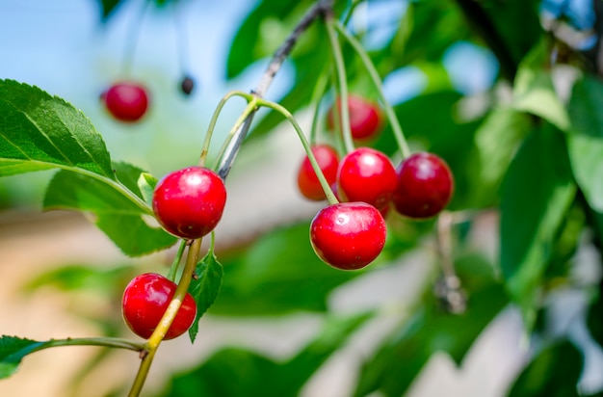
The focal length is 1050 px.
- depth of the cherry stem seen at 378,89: 33 centimetres.
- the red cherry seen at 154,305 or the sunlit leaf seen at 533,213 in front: The red cherry.
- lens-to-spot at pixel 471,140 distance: 45 centimetres.
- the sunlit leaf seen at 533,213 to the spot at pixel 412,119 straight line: 11 centimetres.
